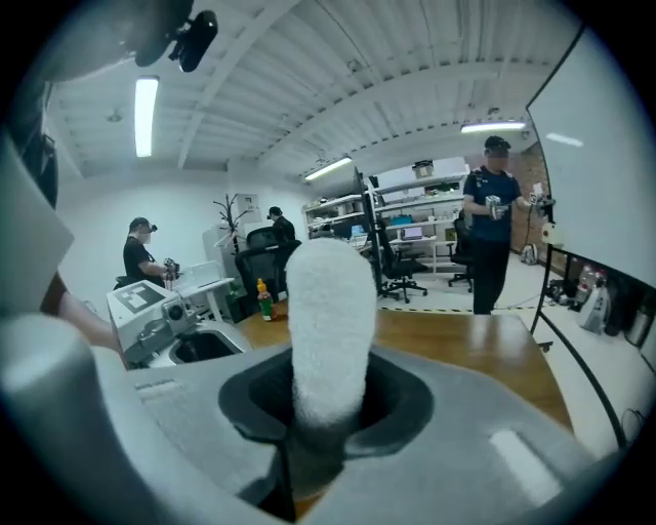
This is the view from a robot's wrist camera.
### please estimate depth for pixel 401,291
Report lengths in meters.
2.27 metres

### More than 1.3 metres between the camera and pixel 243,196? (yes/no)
yes

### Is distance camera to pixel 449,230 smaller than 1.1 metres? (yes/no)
no

